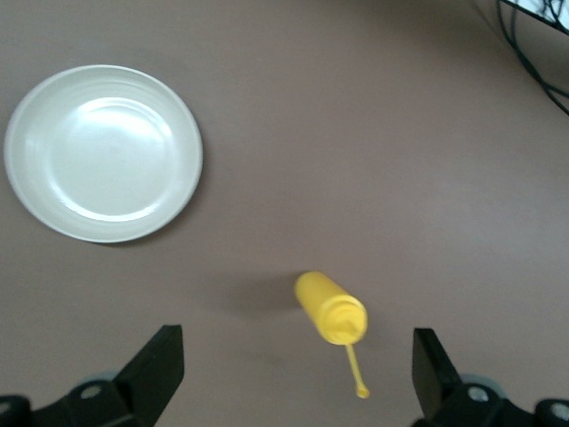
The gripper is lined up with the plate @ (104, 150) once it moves 24.4cm to the left and 7.5cm up.
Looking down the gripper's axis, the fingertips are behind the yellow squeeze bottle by 19.2cm.
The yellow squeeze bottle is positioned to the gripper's right.
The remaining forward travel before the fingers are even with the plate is 30.0cm.
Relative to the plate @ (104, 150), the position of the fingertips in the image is lower.
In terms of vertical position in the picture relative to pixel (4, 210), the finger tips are further down.
